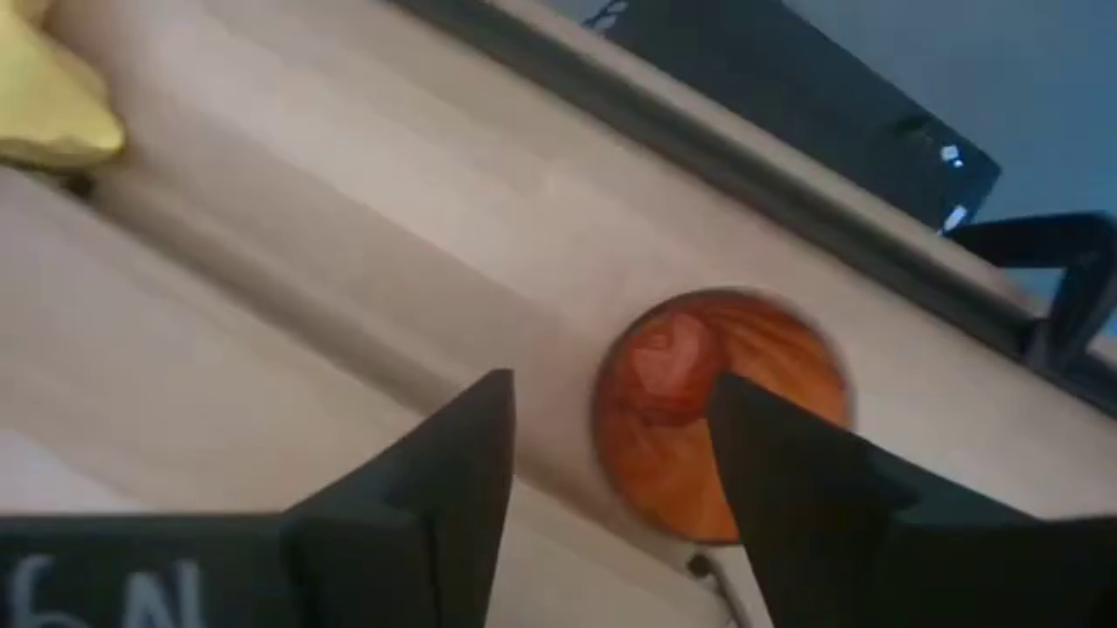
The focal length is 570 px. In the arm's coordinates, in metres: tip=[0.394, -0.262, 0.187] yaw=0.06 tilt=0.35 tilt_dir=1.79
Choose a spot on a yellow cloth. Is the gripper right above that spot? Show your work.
Yellow cloth: pixel (60, 124)
Where the gripper would land: (597, 344)
Error right in the picture ≈ -0.258 m
Error up in the picture ≈ 0.105 m
Picture right, in the arm's axes = (cos(yaw), sin(yaw)) = (cos(0.06), sin(0.06)) = (0.998, 0.060)
Picture up, in the arm's axes = (-sin(yaw), cos(yaw)) = (-0.060, 0.998)
Move = error right × picture right + error up × picture up = -0.258 × (0.998, 0.060) + 0.105 × (-0.060, 0.998) = (-0.264, 0.089) m
Target = tip + move = (0.394, -0.262) + (-0.264, 0.089) = (0.130, -0.173) m
Distance to move = √((-0.264)² + 0.089²) = 0.279 m
Lined up (within 0.02 m)? 0.279 ≥ 0.02, so no
